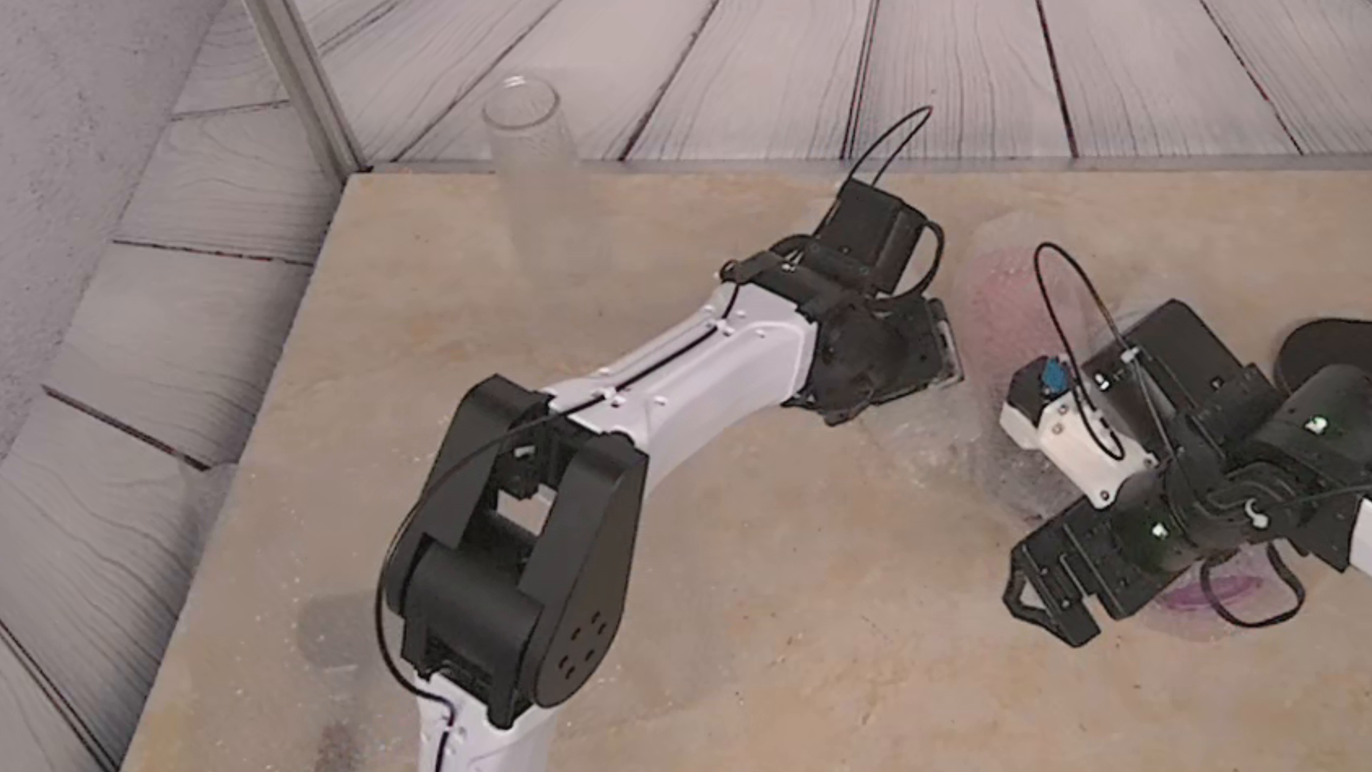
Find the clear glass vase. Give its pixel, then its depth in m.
(535, 158), 1.024 m
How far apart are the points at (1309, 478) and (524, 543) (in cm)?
35.4
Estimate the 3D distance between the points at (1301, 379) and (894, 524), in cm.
37.2
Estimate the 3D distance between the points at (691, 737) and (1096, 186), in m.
0.66
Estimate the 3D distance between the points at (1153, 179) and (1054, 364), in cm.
57.2
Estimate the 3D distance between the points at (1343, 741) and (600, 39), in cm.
85.7
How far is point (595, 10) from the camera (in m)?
1.13
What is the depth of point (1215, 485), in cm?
59.1
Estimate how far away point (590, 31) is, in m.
1.15
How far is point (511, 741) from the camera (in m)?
0.56
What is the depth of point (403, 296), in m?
1.14
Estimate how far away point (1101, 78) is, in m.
1.20
